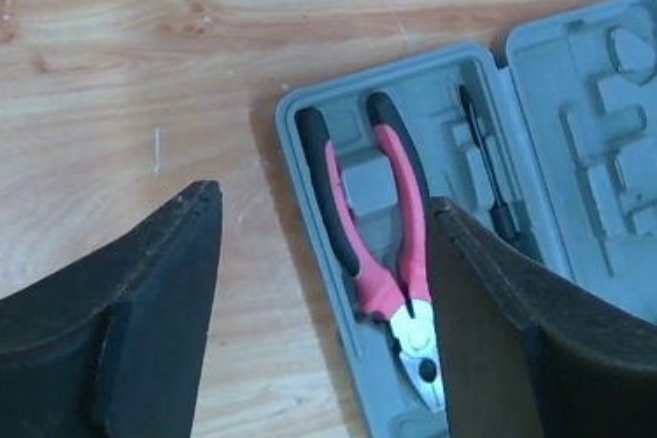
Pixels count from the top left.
To get farther from the pliers at (409,312), which way should the gripper slide sideways in the camera's view, left or right? Return JSON. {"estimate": "left"}
Gripper's leading side when heading for the pliers at (409,312), camera view: right or left? Return JSON. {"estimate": "right"}
